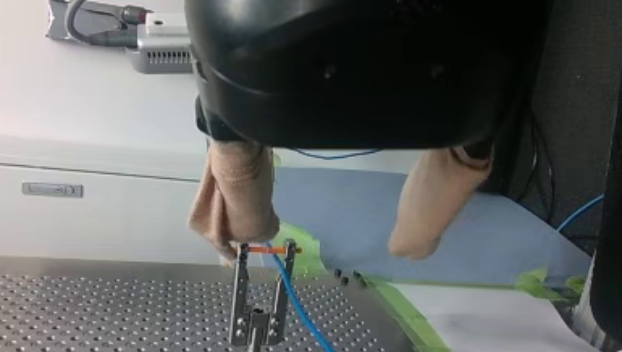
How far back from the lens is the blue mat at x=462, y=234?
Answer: ~976 mm
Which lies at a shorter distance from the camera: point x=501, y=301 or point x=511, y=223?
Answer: point x=501, y=301
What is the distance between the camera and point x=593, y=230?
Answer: ~972 mm
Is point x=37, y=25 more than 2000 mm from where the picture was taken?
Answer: no
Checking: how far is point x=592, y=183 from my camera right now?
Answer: ~991 mm
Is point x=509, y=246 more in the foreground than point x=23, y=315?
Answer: no
